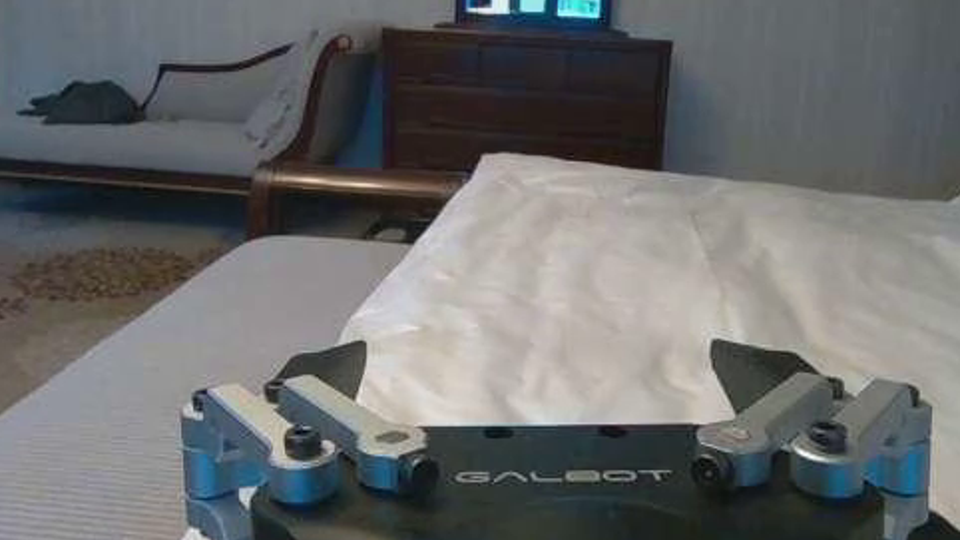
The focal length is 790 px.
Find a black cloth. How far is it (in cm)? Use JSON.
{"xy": [84, 102], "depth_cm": 341.1}
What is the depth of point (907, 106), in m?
3.433
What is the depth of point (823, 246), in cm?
115.0
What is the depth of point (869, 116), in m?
3.456
